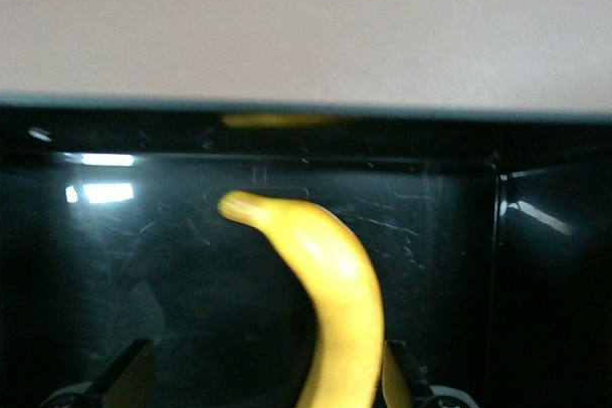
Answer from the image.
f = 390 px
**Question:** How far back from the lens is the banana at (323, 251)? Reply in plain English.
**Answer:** 19.8 centimetres from the camera.

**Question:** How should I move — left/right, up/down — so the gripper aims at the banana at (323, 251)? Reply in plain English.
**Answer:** 2.5 centimetres to the right and 4.1 centimetres up to line up with the banana at (323, 251).

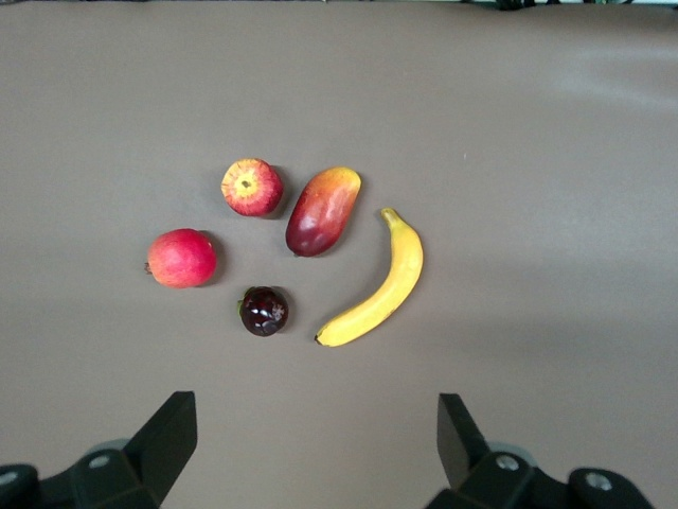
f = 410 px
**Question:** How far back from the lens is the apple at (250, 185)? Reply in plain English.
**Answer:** 47.4 centimetres from the camera.

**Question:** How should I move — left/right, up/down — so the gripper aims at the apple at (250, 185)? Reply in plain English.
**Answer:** 9.6 centimetres to the left and 12.0 centimetres up to line up with the apple at (250, 185).

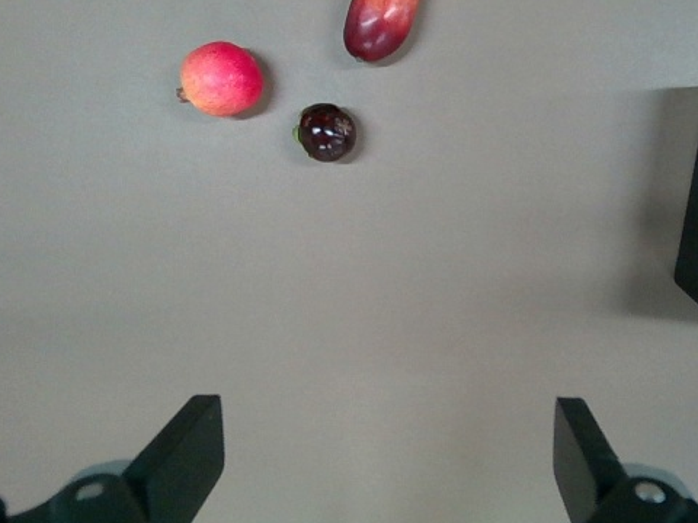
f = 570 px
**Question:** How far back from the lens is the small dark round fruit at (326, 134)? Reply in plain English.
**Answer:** 56.9 centimetres from the camera.

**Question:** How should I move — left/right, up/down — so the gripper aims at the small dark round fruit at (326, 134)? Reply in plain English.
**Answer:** 8.8 centimetres to the left and 10.7 centimetres up to line up with the small dark round fruit at (326, 134).

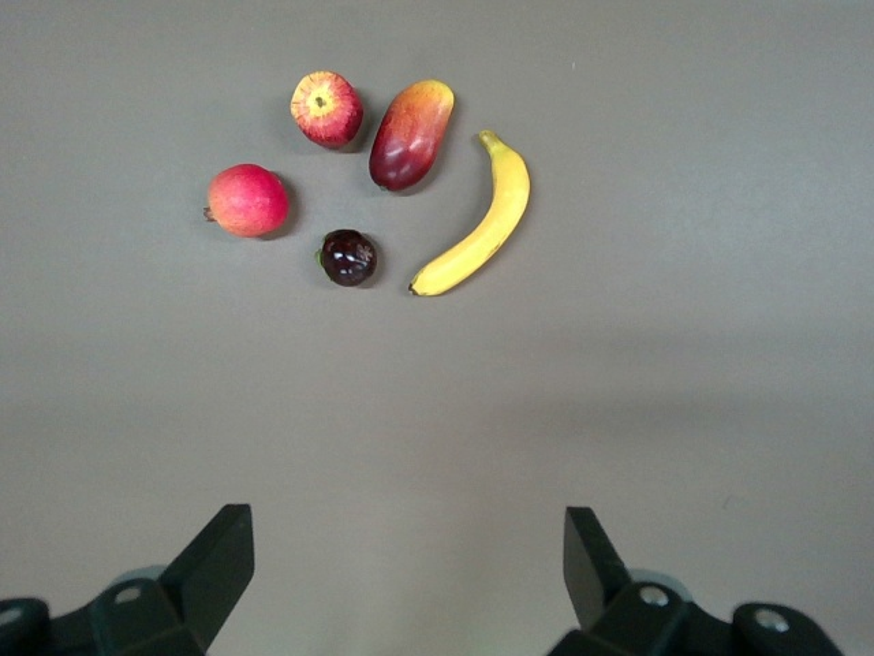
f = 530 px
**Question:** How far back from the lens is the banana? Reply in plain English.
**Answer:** 56.4 centimetres from the camera.

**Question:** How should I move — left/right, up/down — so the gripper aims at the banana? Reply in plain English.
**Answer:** 2.3 centimetres to the right and 9.8 centimetres up to line up with the banana.

